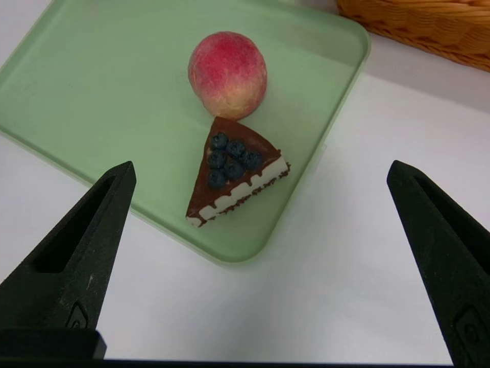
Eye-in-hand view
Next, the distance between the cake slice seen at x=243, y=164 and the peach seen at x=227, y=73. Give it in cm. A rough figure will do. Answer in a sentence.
As the crow flies, the cake slice seen at x=243, y=164 to the peach seen at x=227, y=73 is 8 centimetres.
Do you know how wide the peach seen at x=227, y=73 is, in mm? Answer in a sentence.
For the peach seen at x=227, y=73, the width is 66 millimetres.
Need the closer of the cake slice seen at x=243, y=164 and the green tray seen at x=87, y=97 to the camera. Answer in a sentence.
From the camera's viewpoint, the closer of the cake slice seen at x=243, y=164 and the green tray seen at x=87, y=97 is the cake slice.
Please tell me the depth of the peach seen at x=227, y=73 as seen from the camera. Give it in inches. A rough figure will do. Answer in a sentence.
The distance between the lens and the peach seen at x=227, y=73 is 11 inches.
